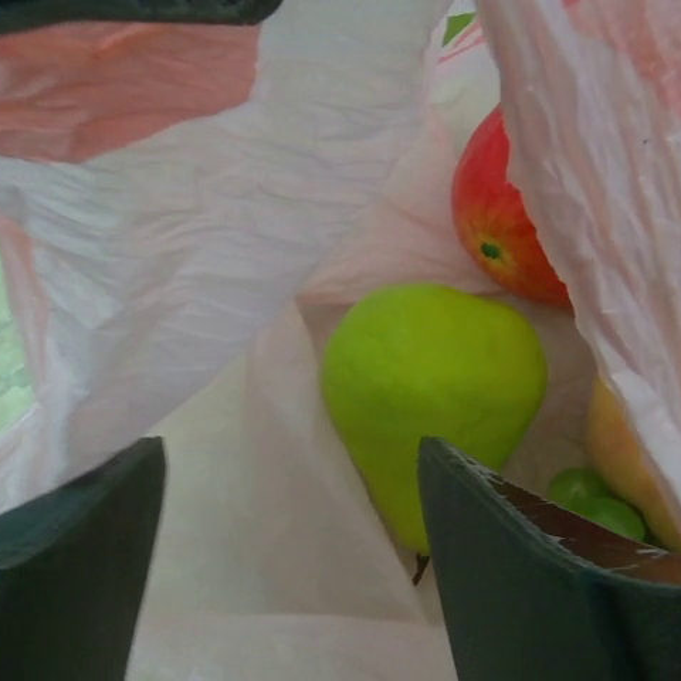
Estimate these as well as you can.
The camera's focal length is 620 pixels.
Which side of the lime-green apple at (429, 372) is the inner side, facing the green grapes at (593, 497), in the image, right or left? Answer: right
Would a gripper entering from the right border of the photo reach the green grapes at (593, 497) sooner than one entering from the left border? Answer: yes
After turning the picture upside down, would the lime-green apple at (429, 372) end up nearer the top edge than the green grapes at (593, 497)? Answer: no
